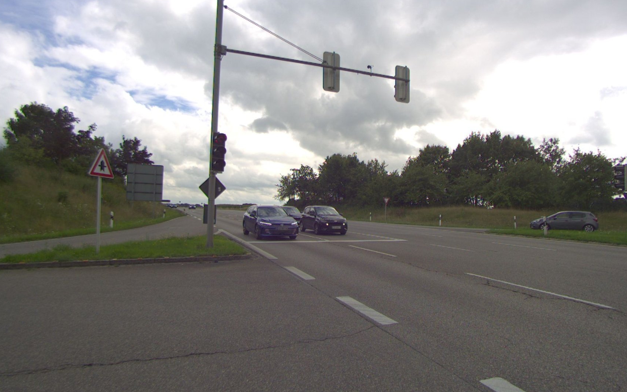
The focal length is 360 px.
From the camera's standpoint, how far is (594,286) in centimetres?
692

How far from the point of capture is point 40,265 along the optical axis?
27.0 feet

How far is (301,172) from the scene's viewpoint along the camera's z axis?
75246 millimetres

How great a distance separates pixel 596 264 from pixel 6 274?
13.7 meters

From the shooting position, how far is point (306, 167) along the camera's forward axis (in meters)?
76.6

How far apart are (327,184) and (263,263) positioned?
54.6 meters

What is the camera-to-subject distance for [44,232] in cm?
1629

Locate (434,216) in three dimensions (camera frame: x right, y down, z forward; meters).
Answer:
(13.70, 2.20, 41.32)

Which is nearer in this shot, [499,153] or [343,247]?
[343,247]

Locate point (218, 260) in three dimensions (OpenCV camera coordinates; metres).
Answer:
(-2.45, 1.60, 9.32)

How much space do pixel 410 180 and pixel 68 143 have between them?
39.3 meters

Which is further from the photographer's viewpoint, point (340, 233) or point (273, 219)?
point (340, 233)

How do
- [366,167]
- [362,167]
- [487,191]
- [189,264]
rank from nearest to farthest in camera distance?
[189,264], [487,191], [362,167], [366,167]

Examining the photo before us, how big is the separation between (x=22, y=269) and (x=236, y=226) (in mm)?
14987

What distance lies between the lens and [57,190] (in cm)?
2475

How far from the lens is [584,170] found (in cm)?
3498

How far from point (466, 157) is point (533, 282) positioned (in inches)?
2189

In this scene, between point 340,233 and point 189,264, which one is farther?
point 340,233

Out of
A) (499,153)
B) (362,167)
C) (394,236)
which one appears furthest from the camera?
(362,167)

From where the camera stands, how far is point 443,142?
6370 cm

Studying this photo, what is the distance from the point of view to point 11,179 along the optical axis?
75.6 ft

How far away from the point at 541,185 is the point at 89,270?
154 ft

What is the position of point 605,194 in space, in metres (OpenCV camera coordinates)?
(27.89, -0.14, 35.16)
